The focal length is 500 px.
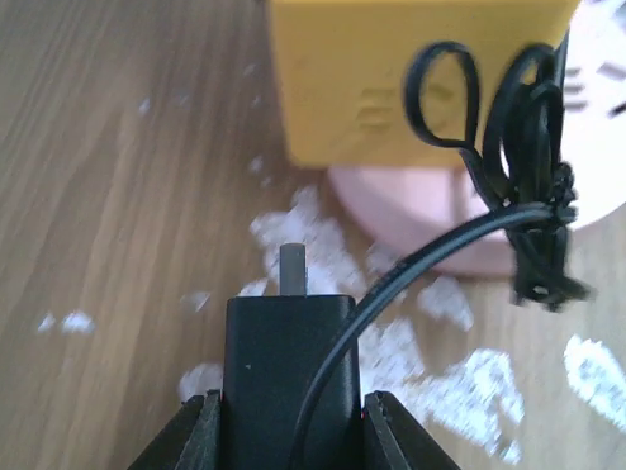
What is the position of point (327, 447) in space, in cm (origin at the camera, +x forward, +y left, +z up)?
(8.4, -0.2, -3.6)

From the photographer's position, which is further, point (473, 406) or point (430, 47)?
point (473, 406)

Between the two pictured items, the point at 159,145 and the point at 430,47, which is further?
the point at 159,145

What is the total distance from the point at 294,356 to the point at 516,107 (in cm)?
6.0

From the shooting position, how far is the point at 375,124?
12.6 cm

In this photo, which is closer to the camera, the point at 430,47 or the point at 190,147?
the point at 430,47

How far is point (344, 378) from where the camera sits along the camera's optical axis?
0.290 ft

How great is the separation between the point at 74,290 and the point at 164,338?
3.6cm

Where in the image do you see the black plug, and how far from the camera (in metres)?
(292, 419), 0.085 metres

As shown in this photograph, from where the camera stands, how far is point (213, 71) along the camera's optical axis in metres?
0.194

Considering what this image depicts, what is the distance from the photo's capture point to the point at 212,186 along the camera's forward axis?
0.176m

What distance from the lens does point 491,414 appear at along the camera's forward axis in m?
0.149

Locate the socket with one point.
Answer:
(323, 77)

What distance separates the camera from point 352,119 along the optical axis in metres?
0.125

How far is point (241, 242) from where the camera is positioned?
0.168 metres

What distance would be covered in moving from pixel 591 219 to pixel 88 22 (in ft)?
0.657

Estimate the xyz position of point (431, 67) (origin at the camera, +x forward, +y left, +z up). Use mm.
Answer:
(108, -25, 36)

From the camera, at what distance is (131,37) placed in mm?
201
